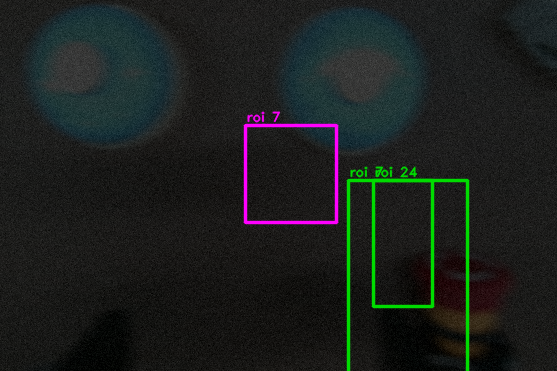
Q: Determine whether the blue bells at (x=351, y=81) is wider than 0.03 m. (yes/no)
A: yes
